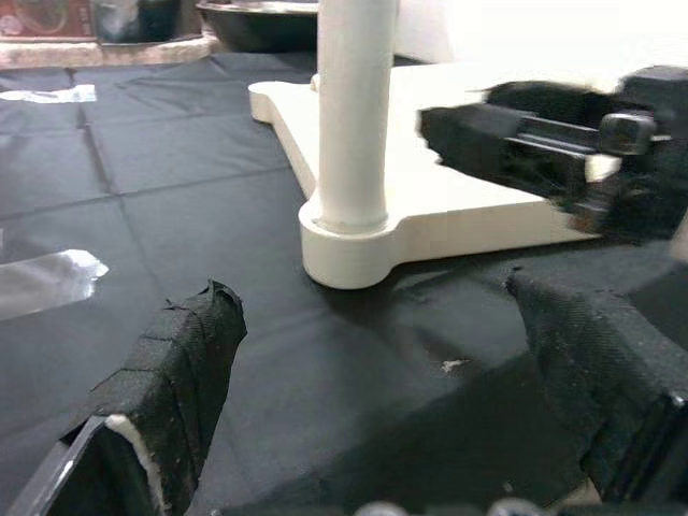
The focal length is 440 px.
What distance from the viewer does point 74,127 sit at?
1.536 ft

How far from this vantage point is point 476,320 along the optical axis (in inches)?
9.11

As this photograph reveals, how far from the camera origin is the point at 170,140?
448 millimetres

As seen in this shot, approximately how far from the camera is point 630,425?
6.6 centimetres

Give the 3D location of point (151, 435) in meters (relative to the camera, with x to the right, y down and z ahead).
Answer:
(-0.029, 0.026, 0.064)

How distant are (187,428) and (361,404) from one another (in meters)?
0.118

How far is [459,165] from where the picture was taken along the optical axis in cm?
15.2

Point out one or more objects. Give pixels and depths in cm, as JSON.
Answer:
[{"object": "leg", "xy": [354, 108], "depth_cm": 19.9}]

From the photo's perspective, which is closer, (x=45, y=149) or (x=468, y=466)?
(x=468, y=466)

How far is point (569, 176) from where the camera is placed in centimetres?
13.1

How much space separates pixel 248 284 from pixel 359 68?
13.2 cm

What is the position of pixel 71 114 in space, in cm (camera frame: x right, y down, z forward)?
(-32.2, -17.1, 50.3)

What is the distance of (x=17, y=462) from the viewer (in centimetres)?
15.4

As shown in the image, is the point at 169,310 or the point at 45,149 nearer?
the point at 169,310

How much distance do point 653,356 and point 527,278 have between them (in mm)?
38

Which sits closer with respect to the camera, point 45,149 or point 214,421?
point 214,421

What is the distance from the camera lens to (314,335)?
0.709 ft

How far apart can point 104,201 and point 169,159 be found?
9.2 centimetres
